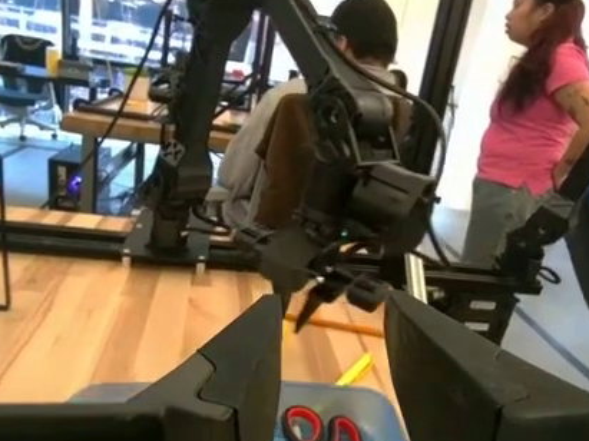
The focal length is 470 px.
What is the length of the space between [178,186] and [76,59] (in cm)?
342.1

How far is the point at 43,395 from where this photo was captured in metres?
0.406

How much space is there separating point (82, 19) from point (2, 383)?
12.015 feet

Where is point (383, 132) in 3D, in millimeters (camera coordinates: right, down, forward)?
(88, -87, 466)

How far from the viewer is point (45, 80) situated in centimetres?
353.1

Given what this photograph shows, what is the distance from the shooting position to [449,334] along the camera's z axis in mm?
81

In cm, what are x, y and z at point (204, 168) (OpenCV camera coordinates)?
(-12.8, -7.4, 65.9)

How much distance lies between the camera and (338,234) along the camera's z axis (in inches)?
18.66

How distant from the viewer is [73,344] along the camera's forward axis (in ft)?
1.577

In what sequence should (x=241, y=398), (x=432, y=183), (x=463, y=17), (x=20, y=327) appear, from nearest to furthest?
(x=241, y=398) → (x=432, y=183) → (x=20, y=327) → (x=463, y=17)

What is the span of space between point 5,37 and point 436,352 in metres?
4.196

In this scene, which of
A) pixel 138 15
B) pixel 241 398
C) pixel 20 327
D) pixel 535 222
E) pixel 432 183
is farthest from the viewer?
pixel 138 15

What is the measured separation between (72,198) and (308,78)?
7.004ft

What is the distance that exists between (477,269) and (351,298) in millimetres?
443

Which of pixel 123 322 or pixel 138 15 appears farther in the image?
pixel 138 15

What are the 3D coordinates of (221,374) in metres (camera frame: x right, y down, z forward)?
(-0.011, 0.022, 0.066)

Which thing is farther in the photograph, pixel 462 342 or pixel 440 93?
pixel 440 93

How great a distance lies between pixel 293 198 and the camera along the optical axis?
3.465 ft

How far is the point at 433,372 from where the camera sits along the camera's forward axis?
0.078 meters

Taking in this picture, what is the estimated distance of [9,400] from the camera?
1.292ft

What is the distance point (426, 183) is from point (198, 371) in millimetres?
388

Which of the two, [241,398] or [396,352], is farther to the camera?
[396,352]

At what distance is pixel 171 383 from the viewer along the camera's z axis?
6.4 centimetres
